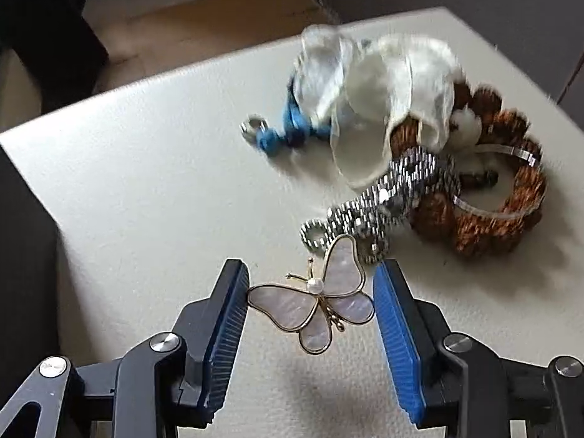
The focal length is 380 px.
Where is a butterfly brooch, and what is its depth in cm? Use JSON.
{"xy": [328, 301], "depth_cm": 12.1}
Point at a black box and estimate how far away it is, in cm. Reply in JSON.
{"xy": [16, 298], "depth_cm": 9.6}
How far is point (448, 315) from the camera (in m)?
0.138
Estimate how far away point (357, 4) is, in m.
0.948
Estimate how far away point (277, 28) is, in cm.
102.6
